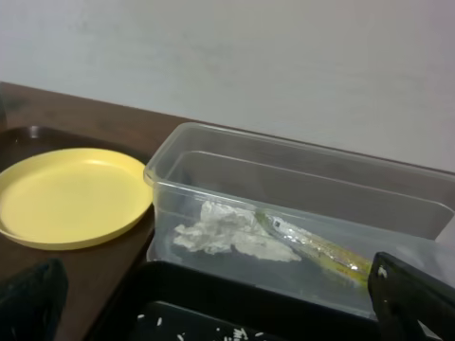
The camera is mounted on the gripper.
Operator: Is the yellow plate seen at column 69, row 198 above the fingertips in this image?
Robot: yes
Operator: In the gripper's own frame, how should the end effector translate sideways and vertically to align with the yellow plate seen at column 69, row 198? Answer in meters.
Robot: left 0.171 meters, down 0.113 meters
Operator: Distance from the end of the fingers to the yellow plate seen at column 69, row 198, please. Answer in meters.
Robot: about 0.319 meters
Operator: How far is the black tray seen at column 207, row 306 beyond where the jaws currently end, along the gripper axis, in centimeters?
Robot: about 11.4 centimeters
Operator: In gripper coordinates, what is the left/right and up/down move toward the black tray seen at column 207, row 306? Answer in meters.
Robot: left 0.004 meters, down 0.140 meters
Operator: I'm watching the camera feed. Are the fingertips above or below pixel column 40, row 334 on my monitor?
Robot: above
